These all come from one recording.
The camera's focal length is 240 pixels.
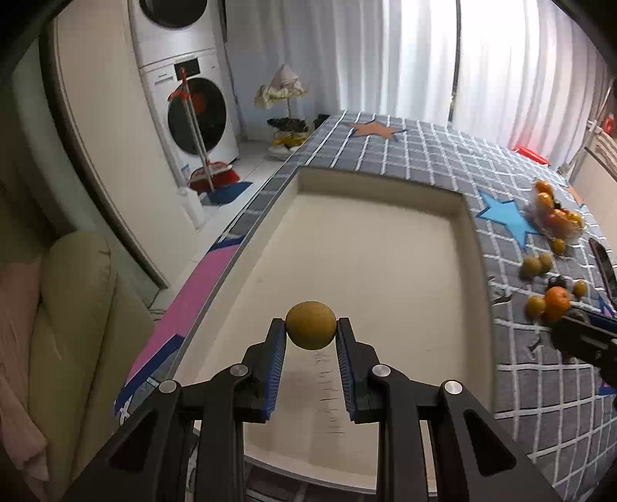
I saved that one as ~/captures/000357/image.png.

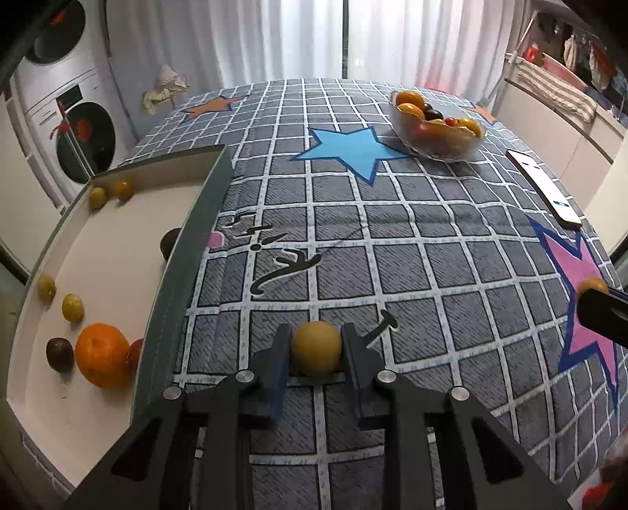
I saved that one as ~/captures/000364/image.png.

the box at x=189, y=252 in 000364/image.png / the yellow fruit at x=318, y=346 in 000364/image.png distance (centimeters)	9.8
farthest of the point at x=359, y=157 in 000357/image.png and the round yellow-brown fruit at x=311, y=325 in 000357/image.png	point at x=359, y=157 in 000357/image.png
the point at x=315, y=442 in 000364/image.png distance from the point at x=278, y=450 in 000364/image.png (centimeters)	1.9
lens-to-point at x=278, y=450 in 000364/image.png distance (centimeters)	9.2
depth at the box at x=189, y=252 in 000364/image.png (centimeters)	13.7
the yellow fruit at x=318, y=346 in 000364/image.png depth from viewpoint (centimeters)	10.3
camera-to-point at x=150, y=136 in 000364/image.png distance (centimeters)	31.6
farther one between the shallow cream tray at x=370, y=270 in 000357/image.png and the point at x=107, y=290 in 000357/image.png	point at x=107, y=290 in 000357/image.png
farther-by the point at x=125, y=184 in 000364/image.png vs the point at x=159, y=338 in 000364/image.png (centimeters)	9.4
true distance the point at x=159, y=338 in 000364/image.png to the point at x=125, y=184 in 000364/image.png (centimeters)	20.6
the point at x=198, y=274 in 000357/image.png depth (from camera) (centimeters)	21.5
